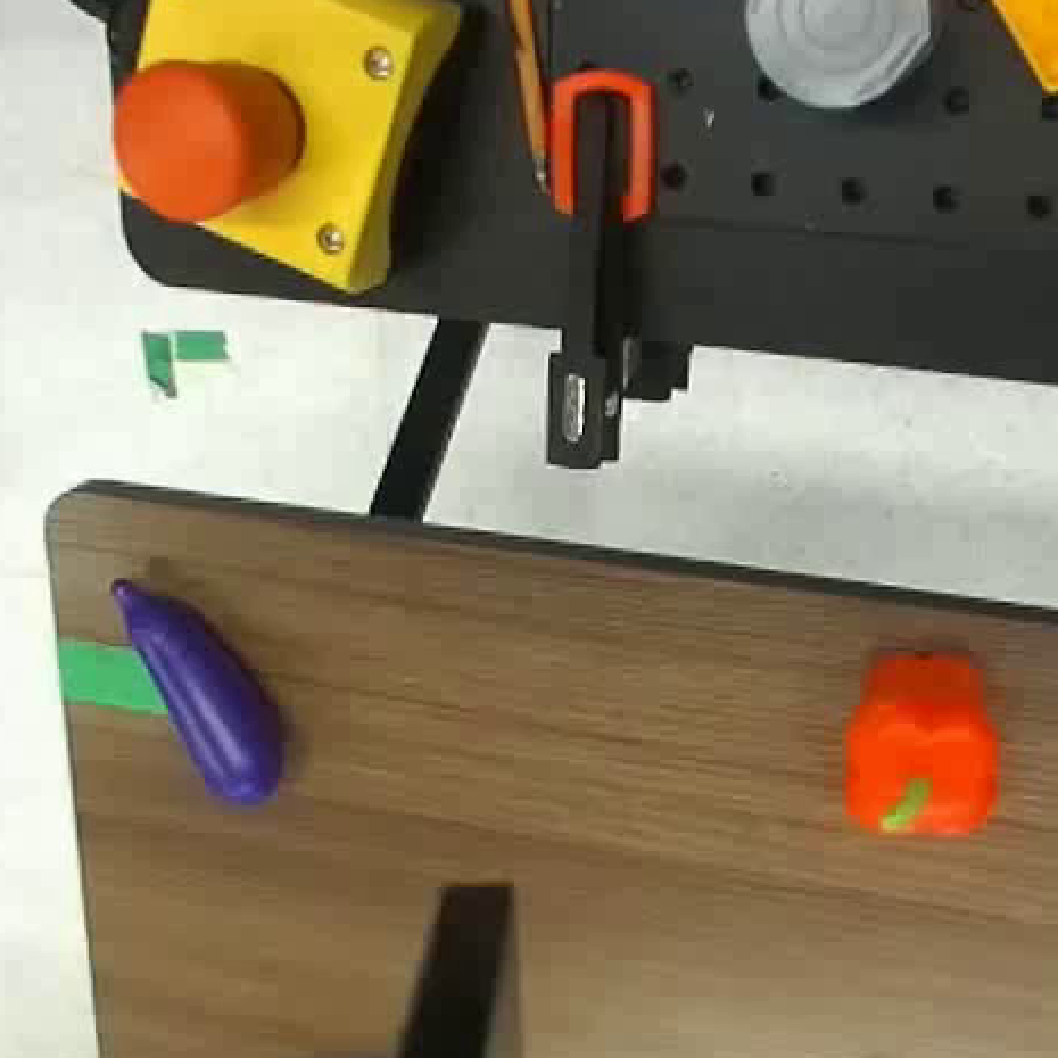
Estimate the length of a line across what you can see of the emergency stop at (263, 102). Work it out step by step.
True size ≈ 7.2 cm
Opposite edges: (131, 66), (408, 142)
Apparent size = √((408 - 131)² + (142 - 66)²) = 287 px
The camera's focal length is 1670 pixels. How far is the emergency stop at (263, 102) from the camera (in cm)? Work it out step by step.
Depth = focal length · true size / apparent size = 1670 · 7.2 / 287 = 41.9 cm
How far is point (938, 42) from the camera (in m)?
0.449
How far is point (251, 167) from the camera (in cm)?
43.4
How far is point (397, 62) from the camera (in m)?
0.443
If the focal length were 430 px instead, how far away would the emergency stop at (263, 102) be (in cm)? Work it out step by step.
Depth = focal length · true size / apparent size = 430 · 7.2 / 287 = 10.8 cm
